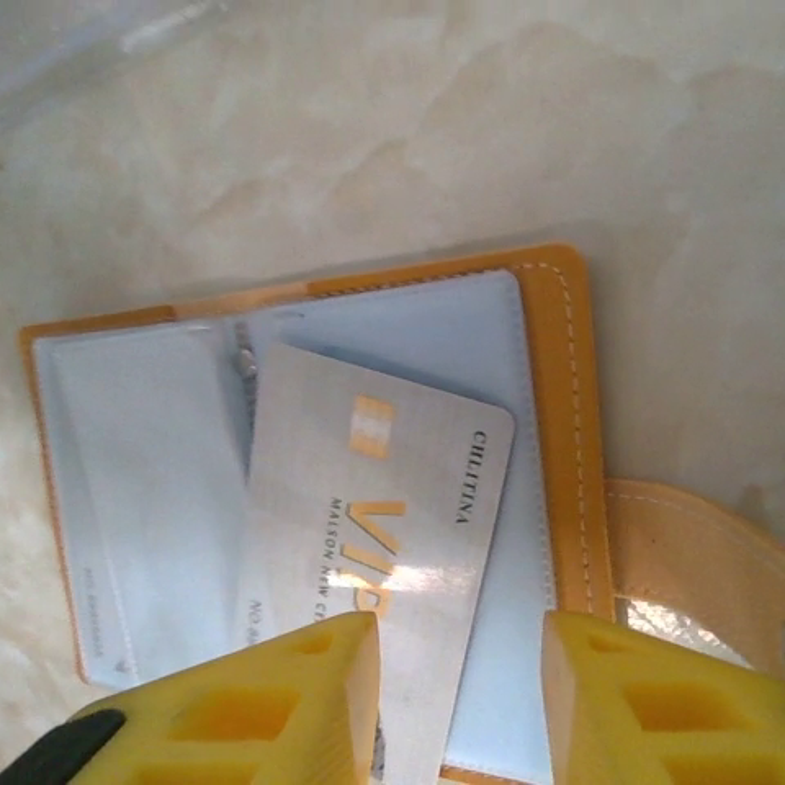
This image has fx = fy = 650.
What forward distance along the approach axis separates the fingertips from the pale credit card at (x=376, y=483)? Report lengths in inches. 1.4 inches ahead.
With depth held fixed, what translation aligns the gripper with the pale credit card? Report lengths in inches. The offset is 0.6 inches to the left and 0.1 inches up.
